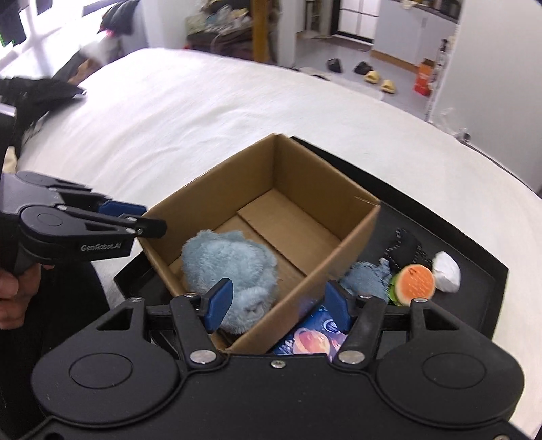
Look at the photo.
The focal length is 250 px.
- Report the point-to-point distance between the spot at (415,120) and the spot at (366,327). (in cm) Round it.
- about 64 cm
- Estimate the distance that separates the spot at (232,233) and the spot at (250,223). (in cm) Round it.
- about 7 cm
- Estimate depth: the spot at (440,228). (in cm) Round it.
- about 32 cm
